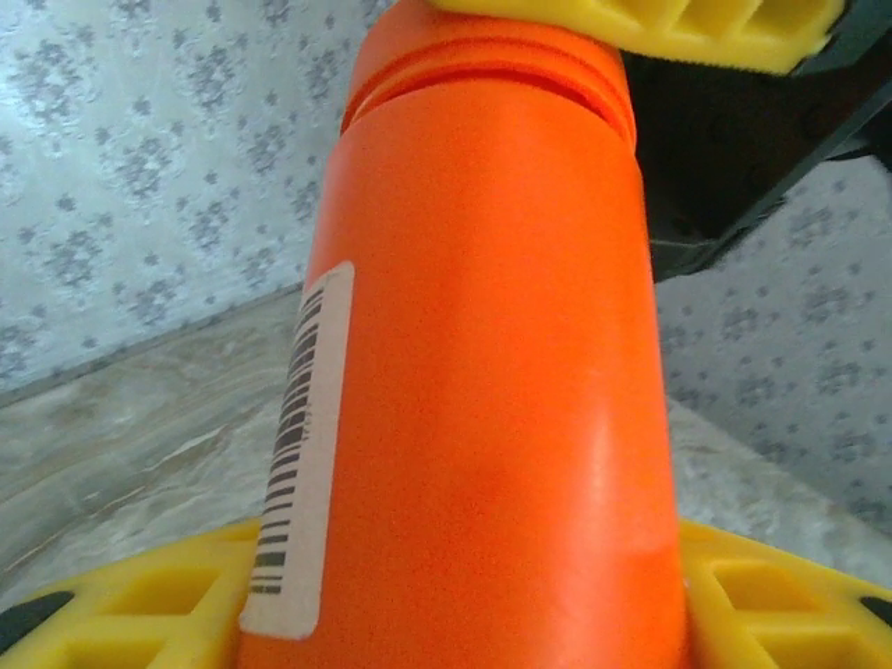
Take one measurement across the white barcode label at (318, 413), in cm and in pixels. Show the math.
Physical size ≈ 4.1 cm
Endpoints: (276, 636), (347, 263)
Size in the image = √((347 - 276)² + (636 - 263)²) = 380 px
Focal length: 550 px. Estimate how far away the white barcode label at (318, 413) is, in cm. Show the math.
Distance from the camera = focal length · physical size / size in the image = 550 · 4.1 / 380 = 5.9 cm
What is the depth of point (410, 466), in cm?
5.4
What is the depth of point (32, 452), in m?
0.387
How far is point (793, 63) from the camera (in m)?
0.085
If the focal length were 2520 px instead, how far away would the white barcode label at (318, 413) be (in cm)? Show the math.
Distance from the camera = focal length · physical size / size in the image = 2520 · 4.1 / 380 = 27.2 cm
